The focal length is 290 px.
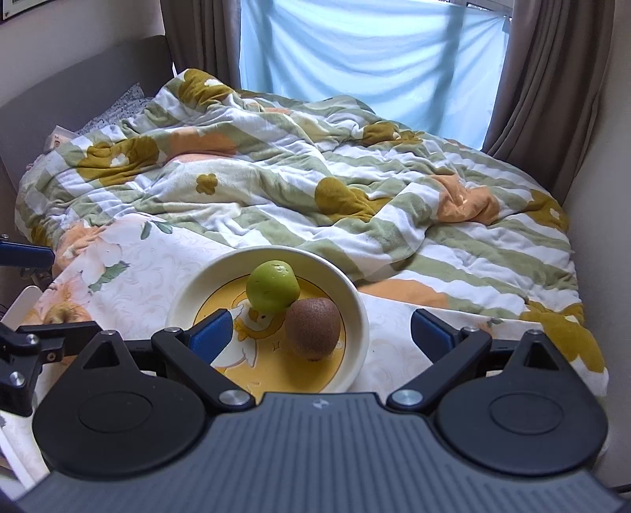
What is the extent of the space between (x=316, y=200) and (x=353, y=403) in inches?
25.38

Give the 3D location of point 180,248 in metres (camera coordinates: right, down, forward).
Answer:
(-0.185, 0.007, 0.363)

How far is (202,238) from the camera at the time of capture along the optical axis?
39.8 centimetres

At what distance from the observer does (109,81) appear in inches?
37.08

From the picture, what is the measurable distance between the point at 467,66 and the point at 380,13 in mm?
443

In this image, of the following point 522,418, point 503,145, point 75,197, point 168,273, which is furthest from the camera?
point 503,145

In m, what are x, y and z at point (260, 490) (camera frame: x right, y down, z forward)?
(-0.009, 0.038, 0.033)

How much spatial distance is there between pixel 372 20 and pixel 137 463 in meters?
1.429

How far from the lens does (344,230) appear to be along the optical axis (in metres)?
0.588

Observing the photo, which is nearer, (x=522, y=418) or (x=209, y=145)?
(x=522, y=418)

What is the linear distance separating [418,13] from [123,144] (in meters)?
1.272

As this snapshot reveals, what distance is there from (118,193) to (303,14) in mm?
1125

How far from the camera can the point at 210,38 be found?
1.108m

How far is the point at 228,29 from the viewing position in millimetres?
1067

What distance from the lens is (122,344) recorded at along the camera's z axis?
72mm

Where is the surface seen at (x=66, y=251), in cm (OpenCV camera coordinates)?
(-68.0, 2.5, 57.4)

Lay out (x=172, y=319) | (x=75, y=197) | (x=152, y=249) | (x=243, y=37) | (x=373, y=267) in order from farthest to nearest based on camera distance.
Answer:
1. (x=243, y=37)
2. (x=75, y=197)
3. (x=373, y=267)
4. (x=152, y=249)
5. (x=172, y=319)

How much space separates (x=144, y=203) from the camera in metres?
0.694

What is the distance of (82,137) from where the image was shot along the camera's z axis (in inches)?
29.83

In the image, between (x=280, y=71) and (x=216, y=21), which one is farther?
(x=280, y=71)

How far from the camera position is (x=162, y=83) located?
1254mm

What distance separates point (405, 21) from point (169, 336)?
4.521 ft

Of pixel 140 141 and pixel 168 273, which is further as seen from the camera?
pixel 140 141
